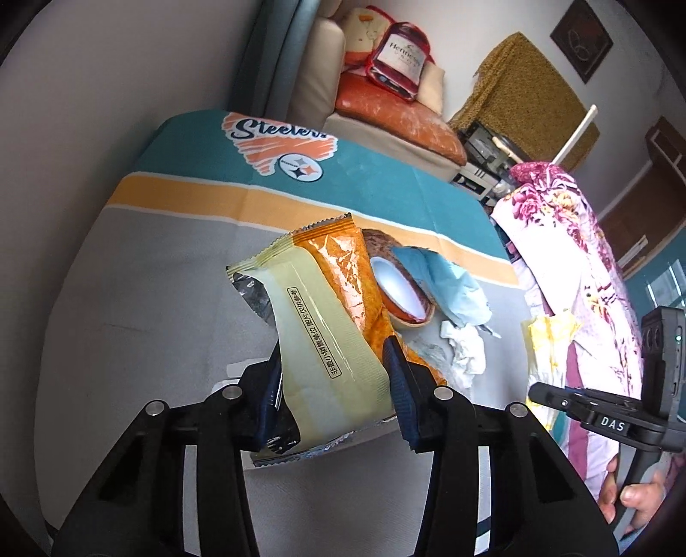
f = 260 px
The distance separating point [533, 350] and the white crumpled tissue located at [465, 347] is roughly 6.9 cm.
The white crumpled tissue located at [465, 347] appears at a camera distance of 21.9 cm.
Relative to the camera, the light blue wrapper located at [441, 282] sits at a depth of 20.5 cm.
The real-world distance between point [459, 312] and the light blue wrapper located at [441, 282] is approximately 4.9 cm.
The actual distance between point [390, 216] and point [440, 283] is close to 14.6 cm.
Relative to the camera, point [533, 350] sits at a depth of 16.0 cm.
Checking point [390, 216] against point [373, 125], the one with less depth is point [390, 216].
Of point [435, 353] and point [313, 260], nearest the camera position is point [313, 260].
